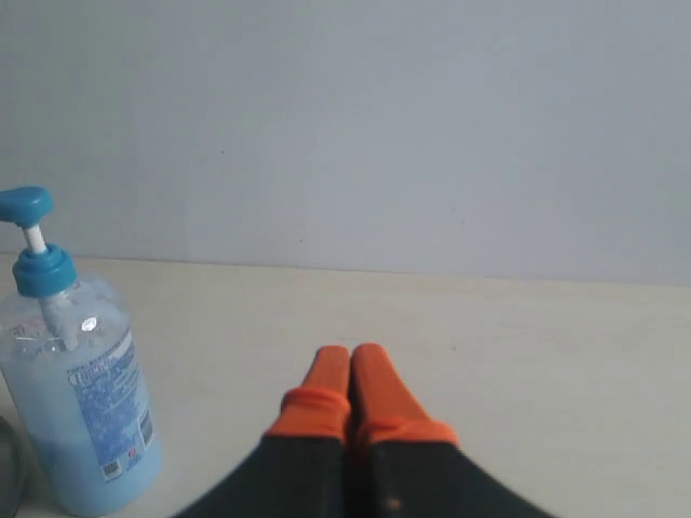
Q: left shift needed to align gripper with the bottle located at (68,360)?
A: yes
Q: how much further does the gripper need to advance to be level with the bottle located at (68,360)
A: 200 mm more.
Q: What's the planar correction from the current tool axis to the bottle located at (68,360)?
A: Shift 178 mm left and 123 mm down.
